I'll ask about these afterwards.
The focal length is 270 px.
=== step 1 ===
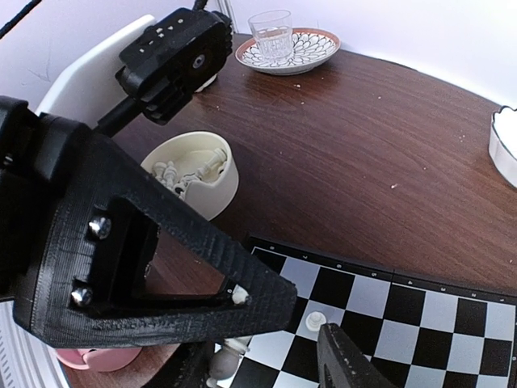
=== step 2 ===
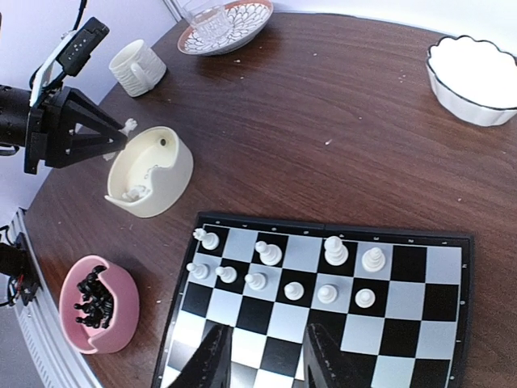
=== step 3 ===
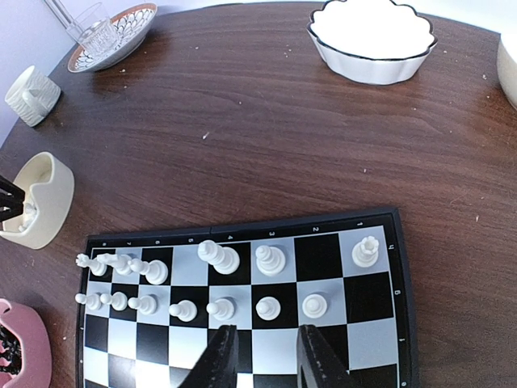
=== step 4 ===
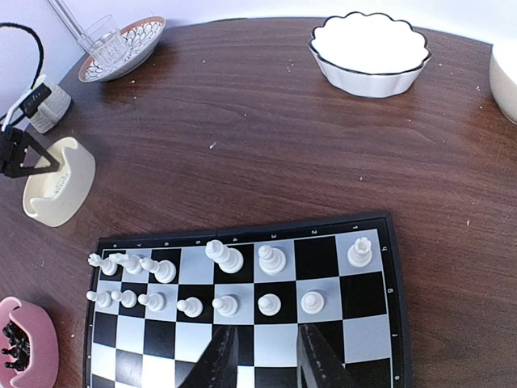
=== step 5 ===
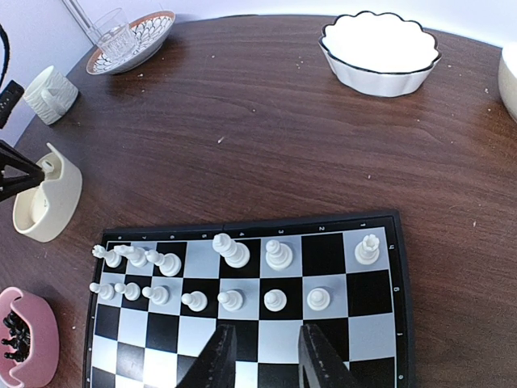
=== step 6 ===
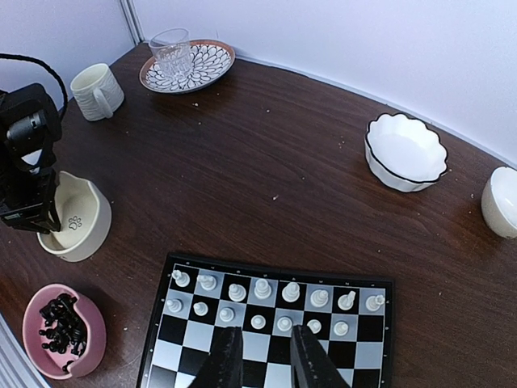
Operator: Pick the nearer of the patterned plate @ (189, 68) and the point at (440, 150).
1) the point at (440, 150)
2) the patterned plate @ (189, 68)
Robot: 1) the point at (440, 150)
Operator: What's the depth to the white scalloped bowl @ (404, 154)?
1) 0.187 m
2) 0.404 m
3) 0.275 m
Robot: 2) 0.404 m
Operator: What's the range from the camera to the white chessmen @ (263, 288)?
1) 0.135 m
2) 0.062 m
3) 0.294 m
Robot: 3) 0.294 m
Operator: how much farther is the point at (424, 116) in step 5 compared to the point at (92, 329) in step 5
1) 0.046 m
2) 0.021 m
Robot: 1) 0.046 m
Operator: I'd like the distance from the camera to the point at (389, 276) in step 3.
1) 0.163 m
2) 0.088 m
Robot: 1) 0.163 m
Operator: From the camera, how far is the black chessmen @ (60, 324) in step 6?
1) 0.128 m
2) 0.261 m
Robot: 2) 0.261 m
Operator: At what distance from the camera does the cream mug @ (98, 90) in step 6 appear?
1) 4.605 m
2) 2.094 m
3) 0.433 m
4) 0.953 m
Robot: 3) 0.433 m
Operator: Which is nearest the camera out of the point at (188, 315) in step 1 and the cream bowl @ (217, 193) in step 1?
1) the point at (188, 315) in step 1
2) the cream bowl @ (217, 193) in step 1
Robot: 1) the point at (188, 315) in step 1
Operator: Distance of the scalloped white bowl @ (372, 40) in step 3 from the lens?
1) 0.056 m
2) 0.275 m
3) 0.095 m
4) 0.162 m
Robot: 2) 0.275 m
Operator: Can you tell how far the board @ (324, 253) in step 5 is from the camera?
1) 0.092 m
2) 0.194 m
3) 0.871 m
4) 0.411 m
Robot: 2) 0.194 m
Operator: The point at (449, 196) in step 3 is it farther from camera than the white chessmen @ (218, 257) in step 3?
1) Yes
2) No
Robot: 1) Yes
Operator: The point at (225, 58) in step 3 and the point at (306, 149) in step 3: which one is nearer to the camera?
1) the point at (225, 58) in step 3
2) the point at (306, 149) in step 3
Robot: 2) the point at (306, 149) in step 3
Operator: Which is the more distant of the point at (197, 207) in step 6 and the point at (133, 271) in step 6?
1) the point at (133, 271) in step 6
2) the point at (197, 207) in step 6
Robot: 2) the point at (197, 207) in step 6
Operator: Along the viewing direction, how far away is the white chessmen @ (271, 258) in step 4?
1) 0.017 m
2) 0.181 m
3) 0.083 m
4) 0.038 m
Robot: 2) 0.181 m
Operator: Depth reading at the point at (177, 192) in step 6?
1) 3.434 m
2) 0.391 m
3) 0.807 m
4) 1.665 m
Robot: 2) 0.391 m
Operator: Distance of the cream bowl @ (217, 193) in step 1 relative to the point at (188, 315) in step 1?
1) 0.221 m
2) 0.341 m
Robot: 1) 0.221 m
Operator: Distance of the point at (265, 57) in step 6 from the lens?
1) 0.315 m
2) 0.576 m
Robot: 2) 0.576 m
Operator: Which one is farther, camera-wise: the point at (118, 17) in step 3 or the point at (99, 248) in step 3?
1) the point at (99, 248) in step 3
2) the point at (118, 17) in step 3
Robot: 2) the point at (118, 17) in step 3
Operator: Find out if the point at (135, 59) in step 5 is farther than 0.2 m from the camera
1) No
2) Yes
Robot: 2) Yes
